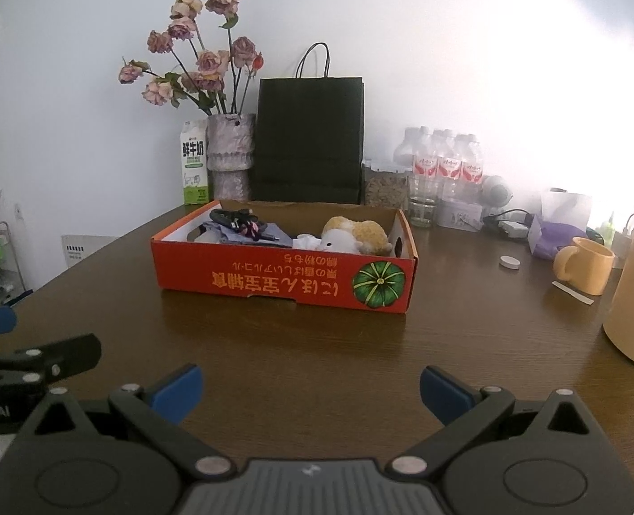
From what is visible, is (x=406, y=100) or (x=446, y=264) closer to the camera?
(x=446, y=264)

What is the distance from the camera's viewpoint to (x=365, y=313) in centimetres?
39.0

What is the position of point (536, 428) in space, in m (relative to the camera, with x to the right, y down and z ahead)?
(0.052, 0.038, 0.058)

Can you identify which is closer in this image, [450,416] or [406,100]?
[450,416]

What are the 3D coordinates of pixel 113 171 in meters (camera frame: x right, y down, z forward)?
(-0.722, -0.325, 1.009)

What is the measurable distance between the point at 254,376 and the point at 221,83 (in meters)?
0.672

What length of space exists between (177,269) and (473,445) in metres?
0.409

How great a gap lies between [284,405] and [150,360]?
0.487 ft

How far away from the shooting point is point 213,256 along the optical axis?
15.34 inches

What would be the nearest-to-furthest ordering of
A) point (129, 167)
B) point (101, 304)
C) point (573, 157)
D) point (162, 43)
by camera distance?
point (101, 304), point (162, 43), point (573, 157), point (129, 167)

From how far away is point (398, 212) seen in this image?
1.821 feet

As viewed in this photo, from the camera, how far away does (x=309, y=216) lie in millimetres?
594

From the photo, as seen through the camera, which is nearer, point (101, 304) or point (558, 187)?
point (101, 304)

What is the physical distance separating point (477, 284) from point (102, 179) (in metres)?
1.223

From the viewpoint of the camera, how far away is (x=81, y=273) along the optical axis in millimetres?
476

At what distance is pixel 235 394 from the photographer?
0.864 feet

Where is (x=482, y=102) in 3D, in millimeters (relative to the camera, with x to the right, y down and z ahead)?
(430, -416, 733)

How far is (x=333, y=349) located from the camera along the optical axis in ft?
1.070

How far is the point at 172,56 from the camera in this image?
82.6 cm

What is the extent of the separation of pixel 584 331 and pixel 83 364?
0.542 meters

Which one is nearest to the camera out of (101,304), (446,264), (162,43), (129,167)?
(101,304)

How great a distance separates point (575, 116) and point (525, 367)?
2.696 feet

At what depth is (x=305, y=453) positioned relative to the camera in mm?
210
